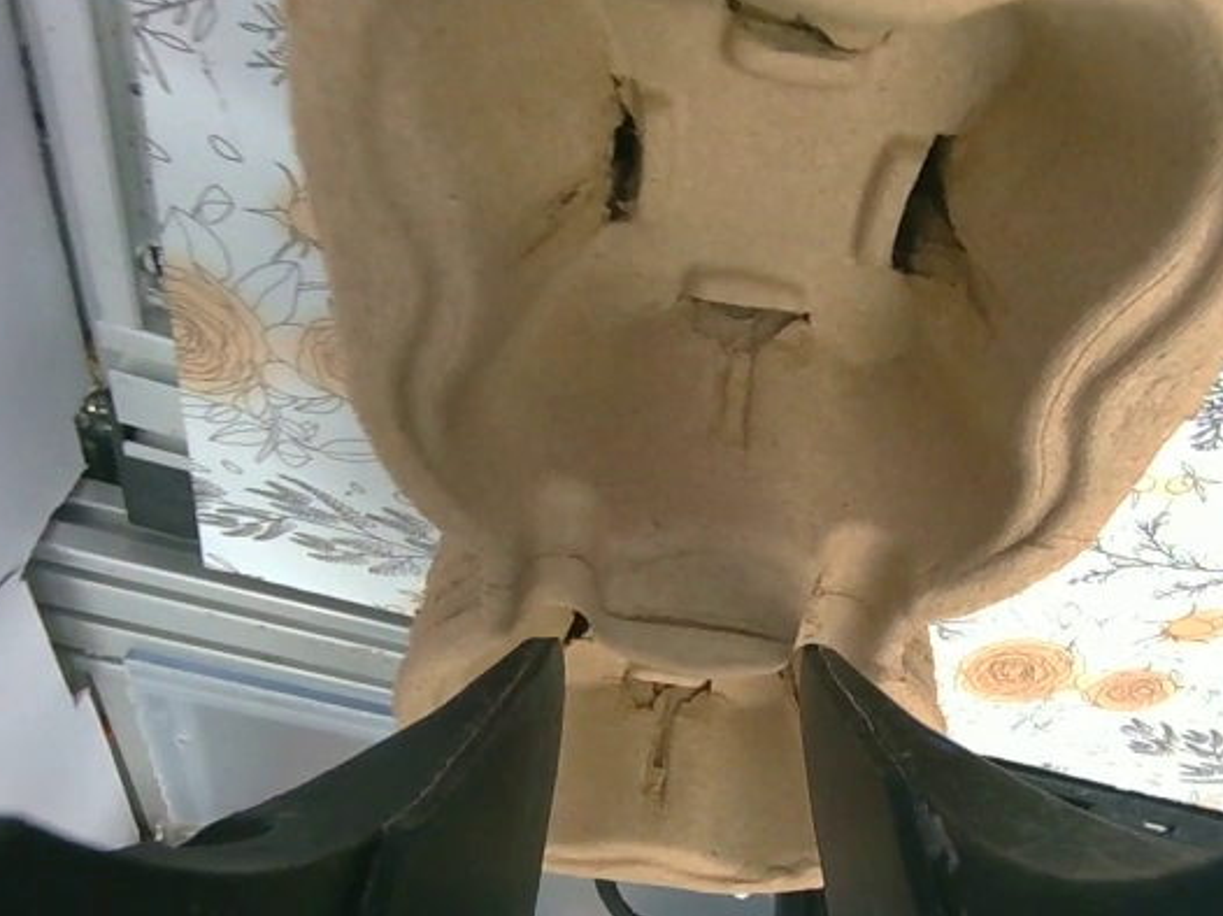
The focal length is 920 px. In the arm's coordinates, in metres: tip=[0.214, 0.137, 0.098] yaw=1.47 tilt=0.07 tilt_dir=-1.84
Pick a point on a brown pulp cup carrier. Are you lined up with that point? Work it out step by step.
Brown pulp cup carrier: pixel (777, 321)
Where the gripper would land: (680, 662)
Error right in the picture ≈ 0.013 m
Error up in the picture ≈ 0.036 m
Picture right, in the arm's axes = (cos(yaw), sin(yaw)) = (cos(1.47), sin(1.47)) = (0.101, 0.995)
Picture up, in the arm's axes = (-sin(yaw), cos(yaw)) = (-0.995, 0.101)
Move = error right · picture right + error up · picture up = 0.013 · (0.101, 0.995) + 0.036 · (-0.995, 0.101) = (-0.035, 0.017) m
Goal = tip + move = (0.214, 0.137) + (-0.035, 0.017) = (0.179, 0.154) m
Distance to move = √((-0.035)² + 0.017²) = 0.039 m
Lined up (within 0.02 m)? 0.039 ≥ 0.02, so no
